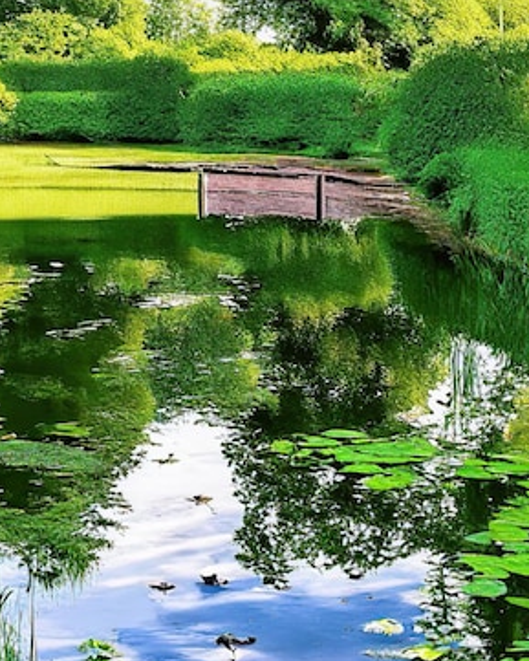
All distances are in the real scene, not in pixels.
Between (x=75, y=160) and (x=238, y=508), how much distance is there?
32.7 metres

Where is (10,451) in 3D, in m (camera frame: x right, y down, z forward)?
(-1.39, 0.66, 7.23)

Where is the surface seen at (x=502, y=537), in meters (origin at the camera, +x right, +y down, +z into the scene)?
(1.05, 0.92, 5.86)

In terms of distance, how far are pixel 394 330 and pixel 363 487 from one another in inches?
213

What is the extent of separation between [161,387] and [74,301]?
4.17m

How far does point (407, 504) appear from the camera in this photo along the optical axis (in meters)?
6.45

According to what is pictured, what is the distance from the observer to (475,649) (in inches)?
182

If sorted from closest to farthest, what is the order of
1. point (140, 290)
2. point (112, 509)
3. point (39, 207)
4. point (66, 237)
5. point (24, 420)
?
point (112, 509) < point (24, 420) < point (140, 290) < point (66, 237) < point (39, 207)

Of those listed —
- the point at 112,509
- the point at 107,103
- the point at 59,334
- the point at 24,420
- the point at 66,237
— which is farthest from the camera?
the point at 107,103

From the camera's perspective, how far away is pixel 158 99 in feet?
148

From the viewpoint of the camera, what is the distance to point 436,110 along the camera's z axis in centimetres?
2312

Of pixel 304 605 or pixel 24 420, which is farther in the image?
pixel 24 420

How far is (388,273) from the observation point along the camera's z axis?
639 inches

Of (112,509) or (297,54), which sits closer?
(112,509)

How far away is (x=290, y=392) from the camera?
361 inches

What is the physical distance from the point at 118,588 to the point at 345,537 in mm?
1176

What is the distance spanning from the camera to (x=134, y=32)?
56801mm

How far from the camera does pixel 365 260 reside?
17528mm

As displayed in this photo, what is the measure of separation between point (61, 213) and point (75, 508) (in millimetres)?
17314

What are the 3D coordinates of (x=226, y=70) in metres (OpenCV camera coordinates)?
(-1.26, -8.53, 44.21)

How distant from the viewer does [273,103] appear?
41914 millimetres

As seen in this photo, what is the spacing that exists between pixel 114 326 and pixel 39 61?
36.6 metres
